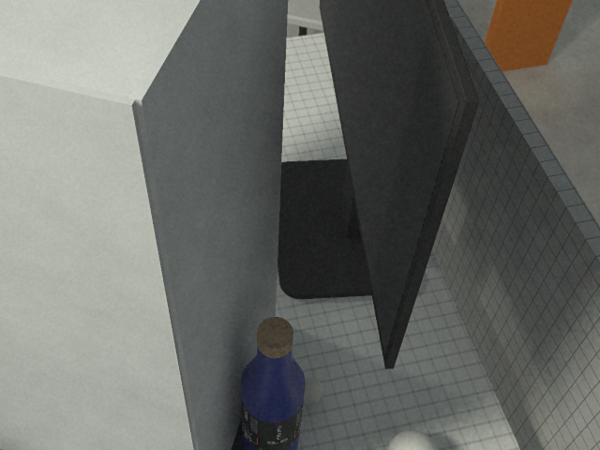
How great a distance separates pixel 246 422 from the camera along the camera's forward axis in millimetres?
725

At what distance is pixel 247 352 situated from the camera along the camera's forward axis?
0.744 m

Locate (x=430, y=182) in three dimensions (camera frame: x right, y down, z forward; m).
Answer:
(0.089, -0.029, 0.516)

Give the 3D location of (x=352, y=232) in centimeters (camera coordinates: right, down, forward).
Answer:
(6.6, 1.0, 94.9)

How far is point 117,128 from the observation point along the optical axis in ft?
1.039

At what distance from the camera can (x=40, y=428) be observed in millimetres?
681

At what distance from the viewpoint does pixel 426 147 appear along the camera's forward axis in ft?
1.717

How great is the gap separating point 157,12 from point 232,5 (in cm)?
6.9

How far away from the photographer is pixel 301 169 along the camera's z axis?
102.4cm

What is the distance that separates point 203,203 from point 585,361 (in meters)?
0.471

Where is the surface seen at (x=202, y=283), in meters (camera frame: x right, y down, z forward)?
(-0.064, 0.038, 0.484)

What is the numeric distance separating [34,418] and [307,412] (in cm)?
29.5

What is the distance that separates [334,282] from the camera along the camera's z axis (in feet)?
3.001

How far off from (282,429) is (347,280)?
254 mm

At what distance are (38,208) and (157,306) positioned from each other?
0.090 metres

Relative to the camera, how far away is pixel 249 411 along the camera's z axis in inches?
27.23

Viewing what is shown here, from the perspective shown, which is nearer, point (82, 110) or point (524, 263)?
point (82, 110)

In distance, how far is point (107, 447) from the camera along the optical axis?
66.8 centimetres

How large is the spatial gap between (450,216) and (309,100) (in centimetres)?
28.1
